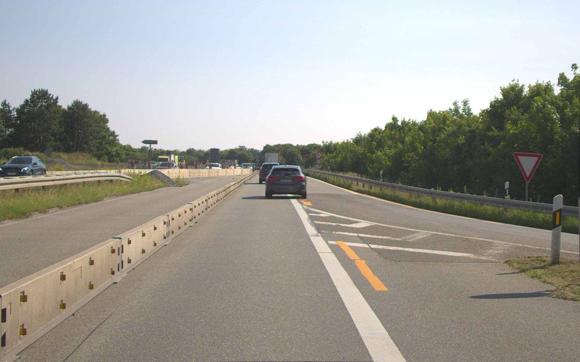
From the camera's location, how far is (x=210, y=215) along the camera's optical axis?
2828cm

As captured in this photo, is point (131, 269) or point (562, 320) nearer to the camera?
point (562, 320)

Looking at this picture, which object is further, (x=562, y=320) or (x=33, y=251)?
(x=33, y=251)

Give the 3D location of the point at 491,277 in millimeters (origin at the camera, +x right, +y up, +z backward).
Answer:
(2716, -1325, -13825)

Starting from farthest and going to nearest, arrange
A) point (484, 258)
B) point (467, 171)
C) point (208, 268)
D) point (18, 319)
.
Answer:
point (467, 171) → point (484, 258) → point (208, 268) → point (18, 319)

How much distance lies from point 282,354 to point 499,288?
504 centimetres

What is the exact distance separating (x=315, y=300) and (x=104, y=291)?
236cm

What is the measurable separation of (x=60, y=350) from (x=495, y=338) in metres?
3.70

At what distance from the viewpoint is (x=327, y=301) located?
11.2 meters

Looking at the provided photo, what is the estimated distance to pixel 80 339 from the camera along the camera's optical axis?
344 inches

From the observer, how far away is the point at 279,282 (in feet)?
42.8

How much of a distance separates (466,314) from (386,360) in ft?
8.63

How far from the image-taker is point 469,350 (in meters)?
8.40

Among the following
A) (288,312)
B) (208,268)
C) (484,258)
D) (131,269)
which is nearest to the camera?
(288,312)

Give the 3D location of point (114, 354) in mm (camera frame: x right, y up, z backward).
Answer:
(-1361, -1379, -8108)

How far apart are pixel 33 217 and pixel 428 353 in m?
19.9

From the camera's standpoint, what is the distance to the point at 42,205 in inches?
1158

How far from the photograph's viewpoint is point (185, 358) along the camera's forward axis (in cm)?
801

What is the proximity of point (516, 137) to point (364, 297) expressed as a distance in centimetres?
3898

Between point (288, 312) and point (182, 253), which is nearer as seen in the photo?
point (288, 312)

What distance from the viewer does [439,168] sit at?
204ft

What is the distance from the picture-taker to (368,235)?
863 inches

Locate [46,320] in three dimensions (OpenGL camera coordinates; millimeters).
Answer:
(-2027, -1195, -8690)
